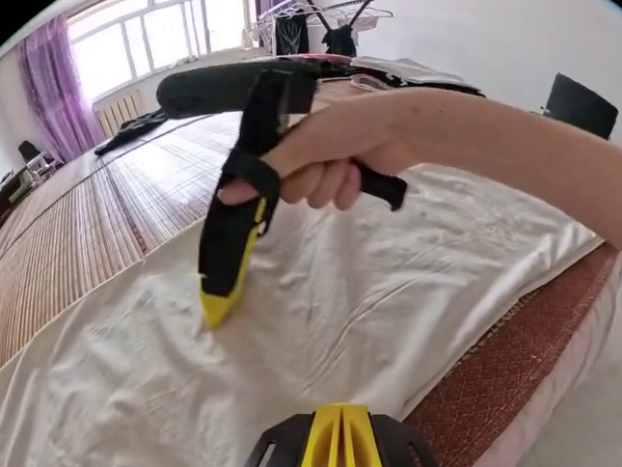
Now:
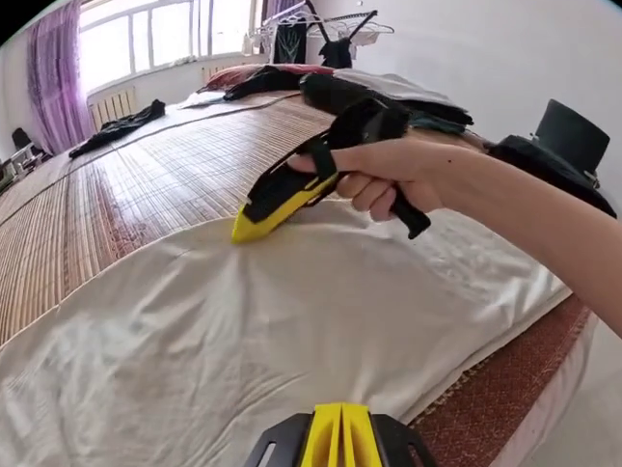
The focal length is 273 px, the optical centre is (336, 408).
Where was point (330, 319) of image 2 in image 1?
[414, 259]
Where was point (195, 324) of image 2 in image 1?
[302, 263]
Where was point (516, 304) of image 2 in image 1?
[551, 253]
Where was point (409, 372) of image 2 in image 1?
[481, 297]
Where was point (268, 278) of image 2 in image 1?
[356, 230]
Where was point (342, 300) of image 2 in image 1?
[420, 246]
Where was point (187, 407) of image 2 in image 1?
[311, 322]
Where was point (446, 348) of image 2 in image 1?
[504, 282]
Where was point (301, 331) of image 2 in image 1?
[394, 267]
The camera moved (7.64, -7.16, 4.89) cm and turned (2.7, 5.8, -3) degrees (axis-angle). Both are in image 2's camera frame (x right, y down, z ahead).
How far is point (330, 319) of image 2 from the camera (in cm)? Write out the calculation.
Same point in image 1: (414, 259)
Lens distortion: too large to triangulate
Depth by eye ≈ 25.4 cm
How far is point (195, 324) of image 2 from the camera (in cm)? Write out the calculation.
Same point in image 1: (302, 263)
Lens distortion: too large to triangulate
Depth by eye ≈ 23.3 cm
